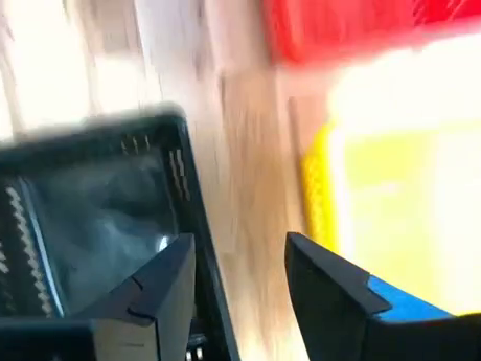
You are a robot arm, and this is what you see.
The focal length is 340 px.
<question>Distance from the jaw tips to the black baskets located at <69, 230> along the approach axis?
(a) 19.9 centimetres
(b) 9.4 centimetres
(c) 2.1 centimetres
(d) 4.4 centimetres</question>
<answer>(b)</answer>
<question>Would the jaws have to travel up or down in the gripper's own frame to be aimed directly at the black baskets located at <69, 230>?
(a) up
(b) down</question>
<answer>(b)</answer>
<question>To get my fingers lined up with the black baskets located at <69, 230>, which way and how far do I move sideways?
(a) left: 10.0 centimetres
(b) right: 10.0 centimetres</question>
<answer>(a)</answer>
